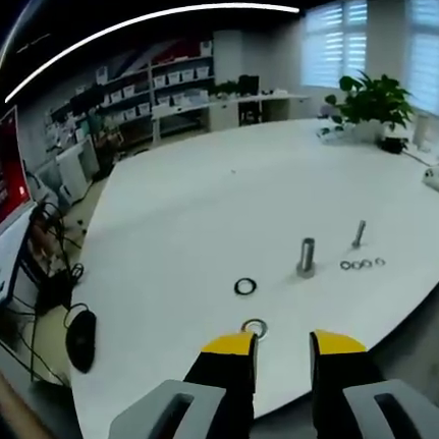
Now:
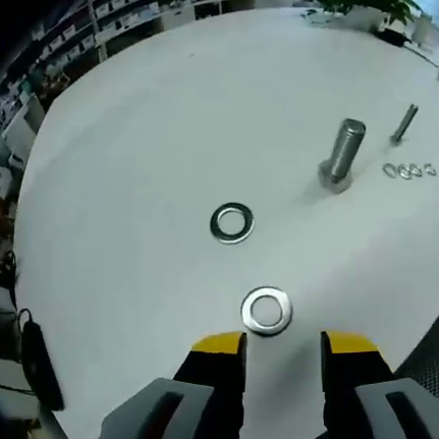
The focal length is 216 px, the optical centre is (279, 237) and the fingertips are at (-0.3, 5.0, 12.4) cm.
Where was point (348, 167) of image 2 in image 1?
[310, 265]
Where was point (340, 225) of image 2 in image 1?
[303, 296]
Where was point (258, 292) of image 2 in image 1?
[252, 322]
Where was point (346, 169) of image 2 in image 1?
[309, 266]
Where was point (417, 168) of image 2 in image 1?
[368, 262]
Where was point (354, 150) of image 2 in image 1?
[311, 255]
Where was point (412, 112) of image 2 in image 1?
[361, 227]
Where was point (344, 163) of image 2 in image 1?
[307, 263]
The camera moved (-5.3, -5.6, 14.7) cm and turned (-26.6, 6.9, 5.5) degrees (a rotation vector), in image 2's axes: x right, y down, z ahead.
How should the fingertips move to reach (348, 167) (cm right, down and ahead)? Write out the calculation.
Same point in image 1: (310, 265)
Lens distortion: too large to triangulate
Depth by eye ≈ 16.6 cm
Right of the camera ≈ 5.7 cm
Down from the camera ≈ -5.8 cm
From the fingertips = (right, down, depth) - fingertips = (5.7, -5.8, 16.6) - (-0.3, 5.0, 12.4) = (6.0, -10.8, 4.2) cm
Between the fingers? no
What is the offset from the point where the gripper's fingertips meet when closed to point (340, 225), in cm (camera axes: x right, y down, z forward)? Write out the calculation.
Same point in image 1: (303, 296)
Lens distortion: small
Corrected for the turn = (303, 296) rotated by (26.6, -6.9, -5.5) degrees = (277, 192)
Parallax in x = 277 - 340 = -63 px
Pixels from centre = 277 - 279 = -2 px
Depth = (focal length · move right - pixels from centre · move ahead) / parallax = (216 · (-5.3) - (-2) · 14.7) / (-63) = (-1144.8 - (-29.4)) / (-63) = -1115.4 / (-63) = 17.7 cm
Right of the camera = (x - centre x) · depth / focal length = (340 - 279) · 17.7 / 216 = 5.0 cm
Down from the camera = (y - centre y) · depth / focal length = (225 - 237) · 17.7 / 216 = -1.0 cm
From the fingertips = (right, down, depth) - fingertips = (5.0, -1.0, 17.7) - (-0.3, 5.0, 12.4) = (5.3, -6.0, 5.3) cm
Between the fingers? no
